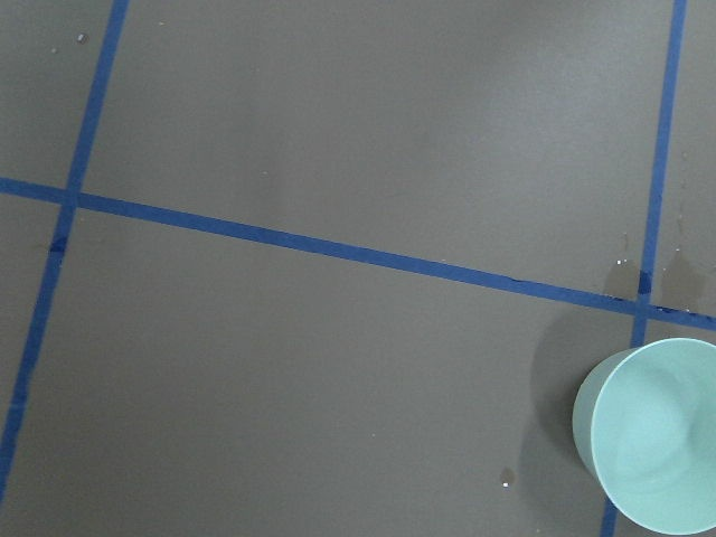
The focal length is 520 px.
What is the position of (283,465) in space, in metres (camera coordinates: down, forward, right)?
(0.128, 0.341, -0.049)

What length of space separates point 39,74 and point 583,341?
0.41 metres

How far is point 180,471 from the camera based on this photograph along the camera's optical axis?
0.34 metres

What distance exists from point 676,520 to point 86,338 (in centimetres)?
39.2

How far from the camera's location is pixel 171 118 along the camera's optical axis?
1.146 feet

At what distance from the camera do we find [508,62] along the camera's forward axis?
37.3 centimetres

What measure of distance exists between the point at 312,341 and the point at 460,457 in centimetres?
12.7

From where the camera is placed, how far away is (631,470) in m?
0.35

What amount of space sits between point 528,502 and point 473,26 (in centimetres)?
33.6

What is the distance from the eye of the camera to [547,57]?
0.38 m

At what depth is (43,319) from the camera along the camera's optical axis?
33.4 centimetres

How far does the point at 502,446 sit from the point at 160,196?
28.7 centimetres

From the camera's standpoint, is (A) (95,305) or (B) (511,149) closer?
(A) (95,305)

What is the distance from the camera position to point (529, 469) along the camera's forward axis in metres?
0.36

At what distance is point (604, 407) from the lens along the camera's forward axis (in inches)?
14.08

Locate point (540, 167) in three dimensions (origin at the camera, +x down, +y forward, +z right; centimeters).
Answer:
(-7.4, 37.0, 13.0)

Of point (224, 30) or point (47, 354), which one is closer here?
point (47, 354)

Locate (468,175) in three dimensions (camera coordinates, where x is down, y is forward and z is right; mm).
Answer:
(-67, 365, 77)

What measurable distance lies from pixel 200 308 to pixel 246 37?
0.617 ft

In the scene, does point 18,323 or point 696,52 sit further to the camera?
point 696,52

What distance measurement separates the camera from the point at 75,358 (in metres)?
0.33
